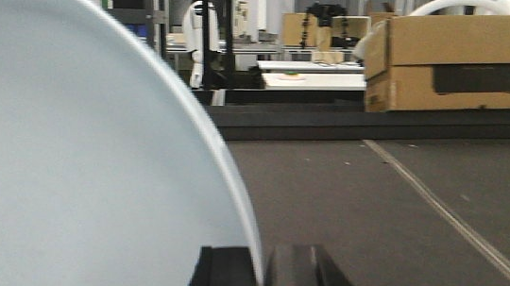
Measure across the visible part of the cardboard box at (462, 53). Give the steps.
Real size ≈ 27.4 cm
Endpoints: (462, 15), (464, 107)
Size in the image = √((464 − 462)² + (107 − 15)²) = 92 px
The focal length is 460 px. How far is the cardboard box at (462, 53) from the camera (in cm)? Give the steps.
Depth = focal length × real size / size in the image = 460 × 27.4 / 92 = 137.0 cm
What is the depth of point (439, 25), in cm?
132.5
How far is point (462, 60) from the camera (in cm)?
133.9
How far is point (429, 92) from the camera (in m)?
1.388
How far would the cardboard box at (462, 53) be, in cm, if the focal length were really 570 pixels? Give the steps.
Depth = focal length × real size / size in the image = 570 × 27.4 / 92 = 169.8 cm
